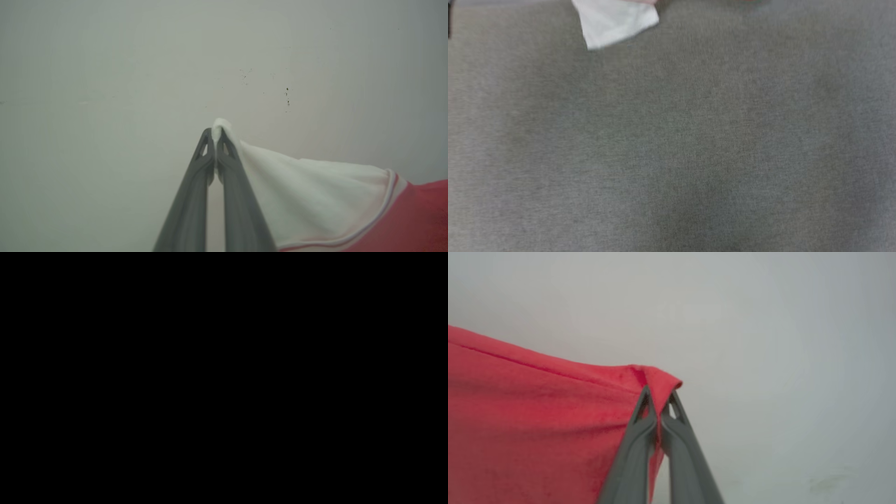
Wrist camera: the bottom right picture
### Depth estimate for the surface at <891, 414>, please.
A. 24.4 cm
B. 42.4 cm
C. 73.8 cm
D. 14.0 cm
B

### Depth reading at the surface at <885, 309>?
A. 17.6 cm
B. 35.5 cm
C. 8.8 cm
B

### What's the range from the camera to the surface at <500, 274>?
A. 54.9 cm
B. 29.7 cm
C. 101.6 cm
B

### From where this photo was taken, how far away is the surface at <563, 291>?
A. 17.6 cm
B. 31.2 cm
B

### How far away does the surface at <631, 339> sit from the point where this was shot?
A. 62.1 cm
B. 34.5 cm
B

### Determine whether the surface at <762, 311> is located at a distance greater than 20 cm from the camera.
A. Yes
B. No
A

### Tell me the distance between the camera and the surface at <667, 313>.
A. 20.4 cm
B. 88.7 cm
C. 54.3 cm
D. 33.3 cm
D

